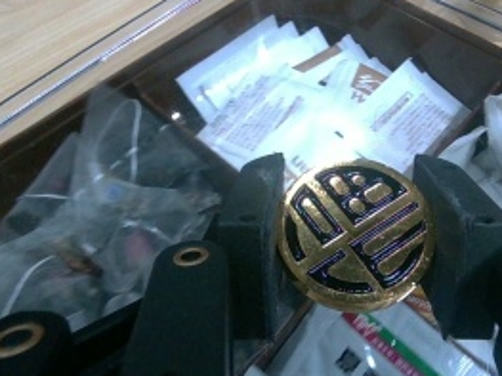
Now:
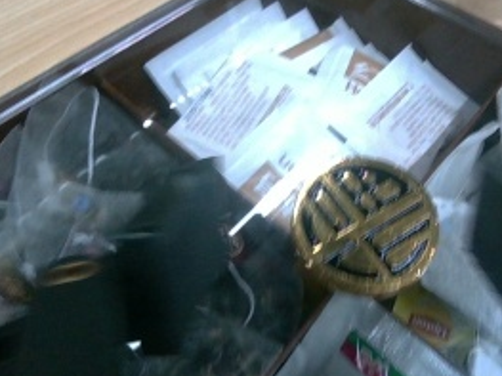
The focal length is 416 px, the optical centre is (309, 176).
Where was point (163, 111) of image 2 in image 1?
[191, 119]
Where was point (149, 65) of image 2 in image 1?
[180, 79]
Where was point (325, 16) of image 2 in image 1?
[334, 33]
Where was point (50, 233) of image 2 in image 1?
[101, 222]
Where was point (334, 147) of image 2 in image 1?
[341, 150]
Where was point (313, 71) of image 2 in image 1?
[323, 82]
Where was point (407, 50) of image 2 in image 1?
[408, 63]
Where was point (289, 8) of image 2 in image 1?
[301, 27]
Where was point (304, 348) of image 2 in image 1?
[312, 315]
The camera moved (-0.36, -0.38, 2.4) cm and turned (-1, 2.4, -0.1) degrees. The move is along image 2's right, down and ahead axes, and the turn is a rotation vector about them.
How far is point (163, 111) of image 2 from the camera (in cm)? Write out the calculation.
In image 1: (191, 119)
Lens distortion: small
With the camera's turn undone = (191, 119) rotated by (1, -2.4, 0.1) degrees = (172, 111)
Shift in x = 172 - 163 = 9 px, too small to triangulate
Depth by eye ≈ 18.4 cm
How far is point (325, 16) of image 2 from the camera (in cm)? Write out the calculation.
In image 1: (334, 33)
Lens distortion: small
With the camera's turn undone = (334, 33) rotated by (1, -2.4, 0.1) degrees = (317, 25)
Shift in y = 25 - 16 = 9 px, too small to triangulate
Depth by eye ≈ 22.3 cm
